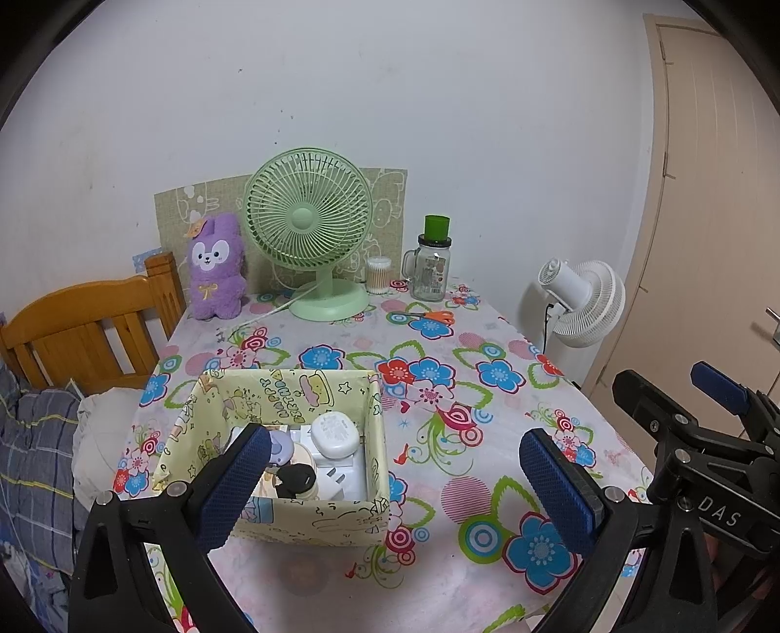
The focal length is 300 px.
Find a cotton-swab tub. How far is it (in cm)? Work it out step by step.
Position in the image: (379, 274)
Endpoints: (378, 256), (378, 294)
Apparent span = 294 - 256 = 38 px
Physical span ~ 8.8 cm
Distance = focal length * physical span / apparent span = 300 * 8.8 / 38 = 69.5 cm
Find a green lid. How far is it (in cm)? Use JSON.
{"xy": [437, 228], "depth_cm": 58.6}
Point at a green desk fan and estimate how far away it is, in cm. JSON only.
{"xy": [312, 233], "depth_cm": 44.0}
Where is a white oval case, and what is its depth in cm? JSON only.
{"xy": [334, 433], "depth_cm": 28.7}
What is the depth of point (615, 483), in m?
0.28
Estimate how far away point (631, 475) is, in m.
0.28
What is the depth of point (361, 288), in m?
0.66
